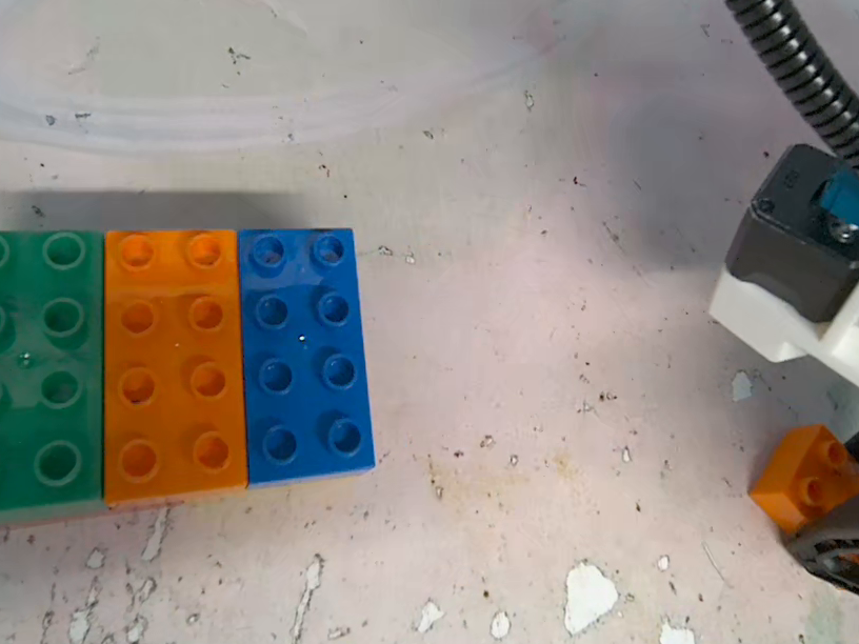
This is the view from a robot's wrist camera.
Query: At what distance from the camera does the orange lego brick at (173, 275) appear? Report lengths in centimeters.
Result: 18.4
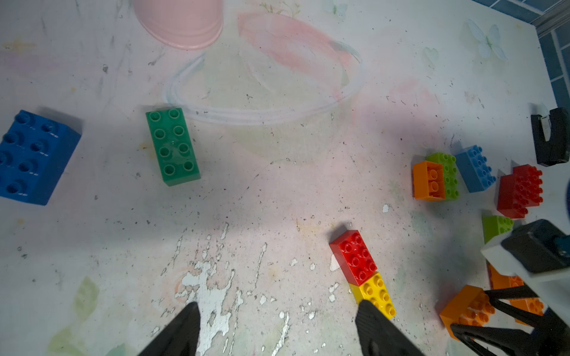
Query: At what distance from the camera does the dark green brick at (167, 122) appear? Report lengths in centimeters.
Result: 18.9
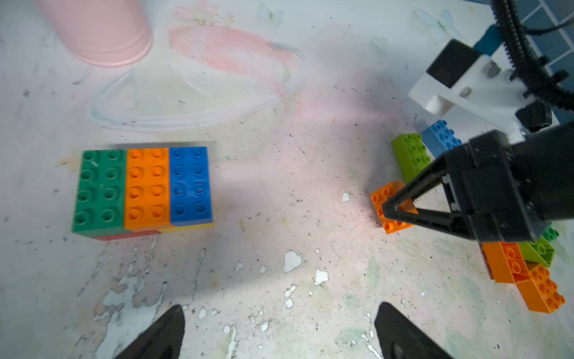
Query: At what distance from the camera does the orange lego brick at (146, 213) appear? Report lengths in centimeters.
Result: 15.8
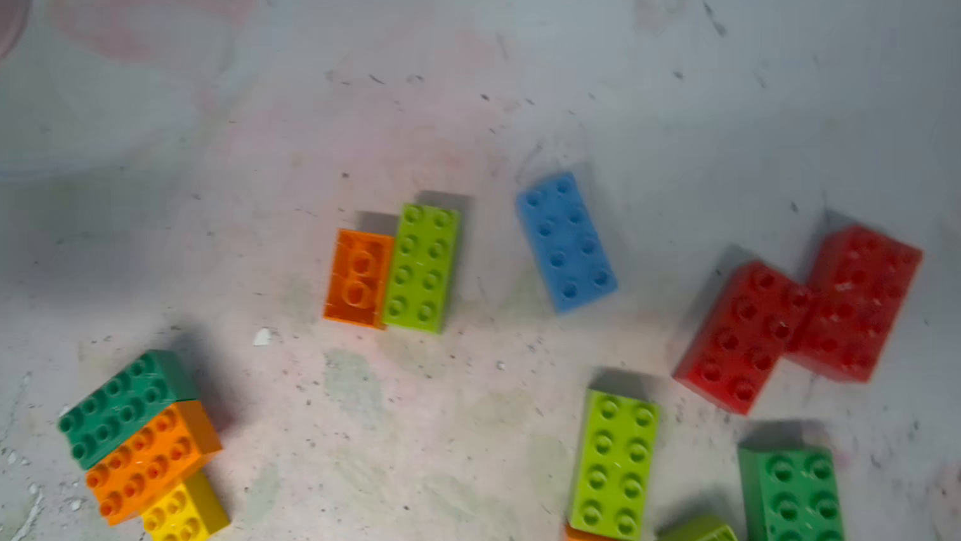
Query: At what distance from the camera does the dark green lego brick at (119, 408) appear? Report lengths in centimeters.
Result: 24.7
